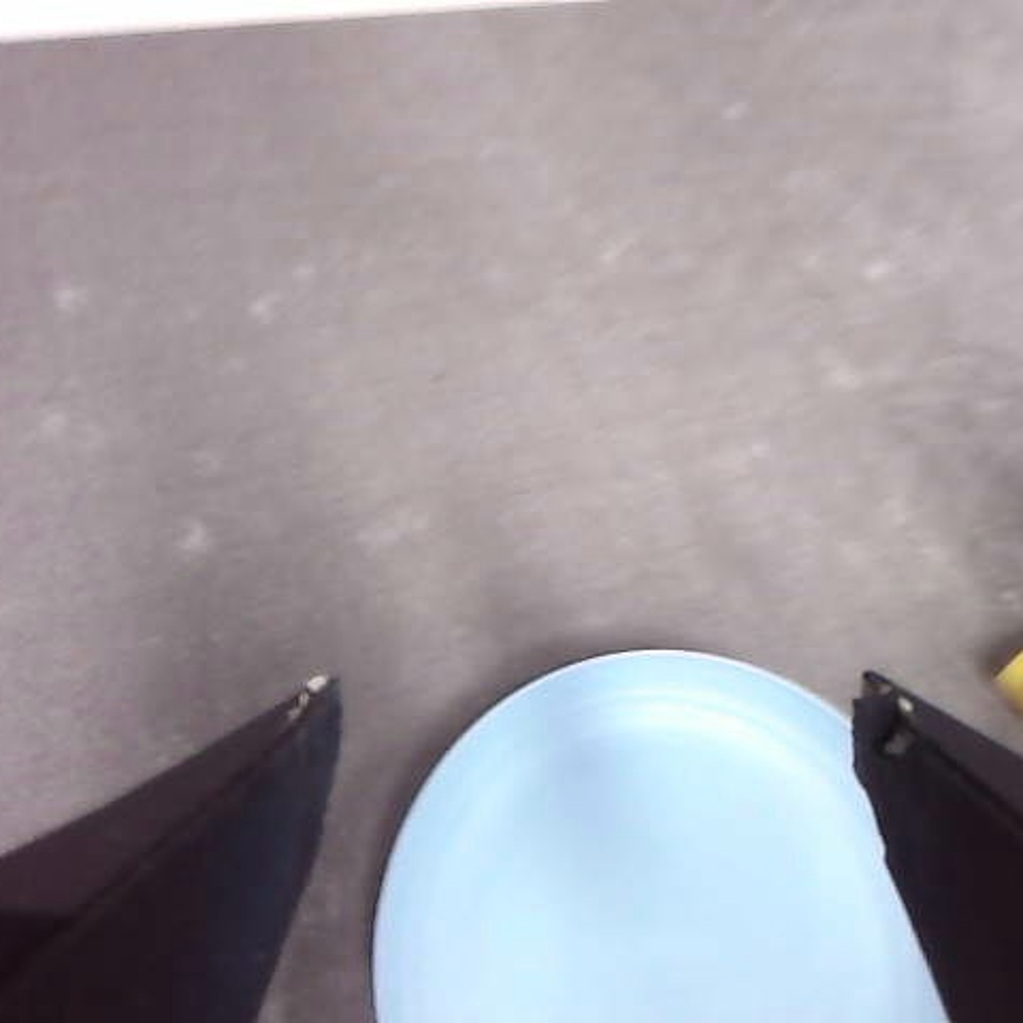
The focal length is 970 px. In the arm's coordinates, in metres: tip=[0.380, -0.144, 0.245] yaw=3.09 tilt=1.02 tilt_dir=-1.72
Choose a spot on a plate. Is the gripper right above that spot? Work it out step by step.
Plate: pixel (648, 853)
Where the gripper would land: below the picture
Error right in the picture ~ 0.053 m
Error up in the picture ~ 0.062 m
Picture right, in the arm's axes = (cos(yaw), sin(yaw)) = (cos(3.09), sin(3.09)) = (-0.999, 0.052)
Picture up, in the arm's axes = (-sin(yaw), cos(yaw)) = (-0.052, -0.999)
Move = error right * picture right + error up * picture up = 0.053 * (-0.999, 0.052) + 0.062 * (-0.052, -0.999) = (-0.056, -0.059) m
New position = tip + move = (0.380, -0.144) + (-0.056, -0.059) = (0.324, -0.203) m
Length of the move = sqrt((-0.056)**2 + (-0.059)**2) = 0.081 m
Lined up (within 0.02 m)? 0.081 >= 0.02, so no
